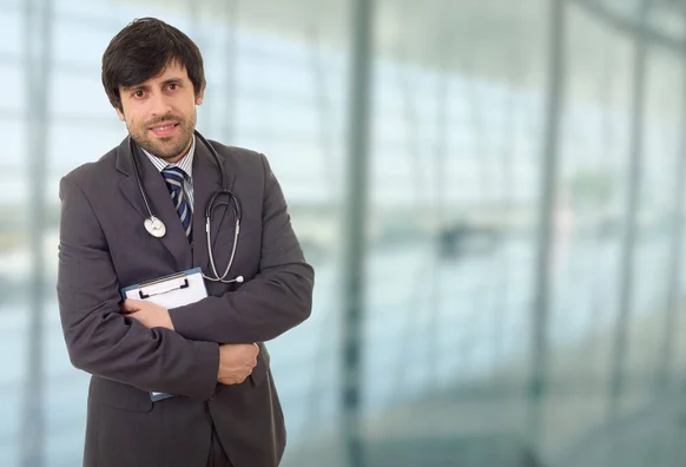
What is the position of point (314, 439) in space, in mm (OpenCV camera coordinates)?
(-137, 973, 3315)

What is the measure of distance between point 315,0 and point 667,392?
9.78 ft

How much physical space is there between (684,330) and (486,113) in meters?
1.88

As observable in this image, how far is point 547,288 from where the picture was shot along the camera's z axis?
13.8 ft

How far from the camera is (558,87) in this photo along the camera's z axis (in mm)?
4139

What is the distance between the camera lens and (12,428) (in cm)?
276

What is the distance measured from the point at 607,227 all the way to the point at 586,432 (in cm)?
128

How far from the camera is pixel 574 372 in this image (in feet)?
13.3

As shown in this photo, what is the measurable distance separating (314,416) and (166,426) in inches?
77.8

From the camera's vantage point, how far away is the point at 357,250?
3.77 metres

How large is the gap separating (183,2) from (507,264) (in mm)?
2313

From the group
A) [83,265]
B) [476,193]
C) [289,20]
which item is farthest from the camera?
[476,193]

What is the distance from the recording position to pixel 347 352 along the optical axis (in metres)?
3.63

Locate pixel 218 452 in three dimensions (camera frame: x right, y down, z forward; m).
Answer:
(-0.27, 0.47, 1.52)

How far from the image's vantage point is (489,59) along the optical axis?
409cm

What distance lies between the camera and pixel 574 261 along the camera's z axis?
4.24m

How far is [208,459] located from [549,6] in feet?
11.5

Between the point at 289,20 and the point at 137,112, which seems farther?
the point at 289,20

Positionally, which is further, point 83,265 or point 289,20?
point 289,20

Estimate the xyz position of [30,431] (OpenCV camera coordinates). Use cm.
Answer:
(-124, 78, 278)

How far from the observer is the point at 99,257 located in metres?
1.40

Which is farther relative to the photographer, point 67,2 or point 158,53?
point 67,2

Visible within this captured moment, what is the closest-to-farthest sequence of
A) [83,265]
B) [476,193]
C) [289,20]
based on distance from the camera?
1. [83,265]
2. [289,20]
3. [476,193]
